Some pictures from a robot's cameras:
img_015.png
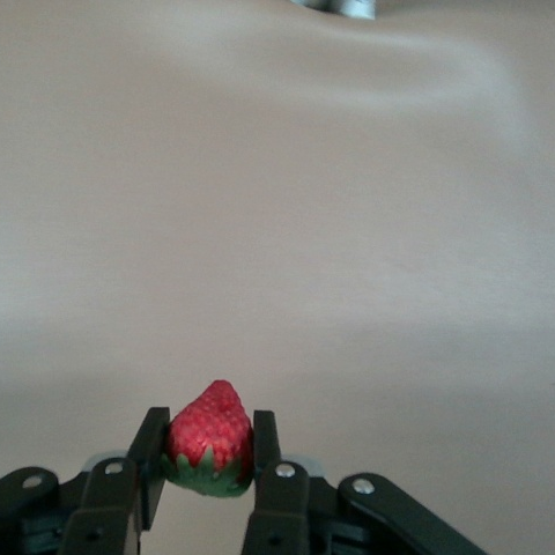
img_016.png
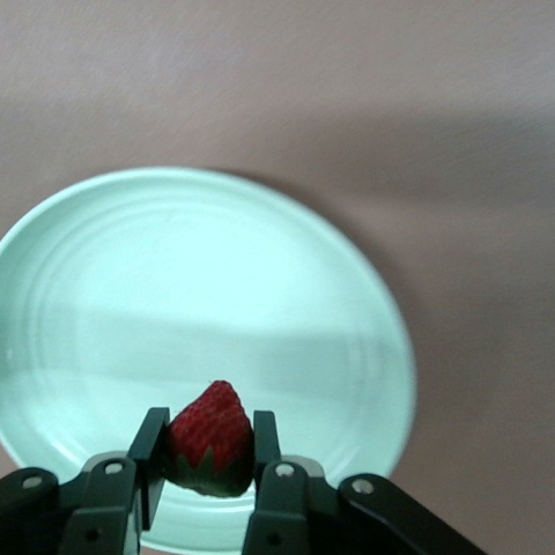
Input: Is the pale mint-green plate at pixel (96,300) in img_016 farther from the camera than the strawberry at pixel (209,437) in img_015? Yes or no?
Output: Yes.
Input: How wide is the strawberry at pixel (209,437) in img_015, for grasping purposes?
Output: 2.7 centimeters.
